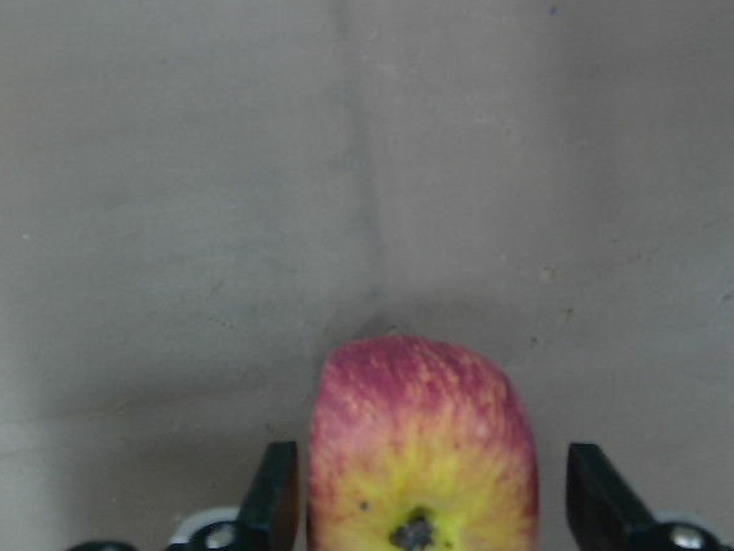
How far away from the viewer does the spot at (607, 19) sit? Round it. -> Relative to the camera, the spot at (607, 19) sits at a depth of 18 centimetres.
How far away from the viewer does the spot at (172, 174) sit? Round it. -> Relative to the camera, the spot at (172, 174) sits at a depth of 19 centimetres.
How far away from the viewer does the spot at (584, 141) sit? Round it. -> Relative to the camera, the spot at (584, 141) sits at a depth of 19 centimetres.
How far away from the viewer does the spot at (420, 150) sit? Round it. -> Relative to the camera, the spot at (420, 150) sits at a depth of 19 centimetres.
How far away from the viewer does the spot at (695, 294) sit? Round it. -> Relative to the camera, the spot at (695, 294) sits at a depth of 19 centimetres.
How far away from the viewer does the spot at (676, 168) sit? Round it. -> Relative to the camera, the spot at (676, 168) sits at a depth of 19 centimetres.
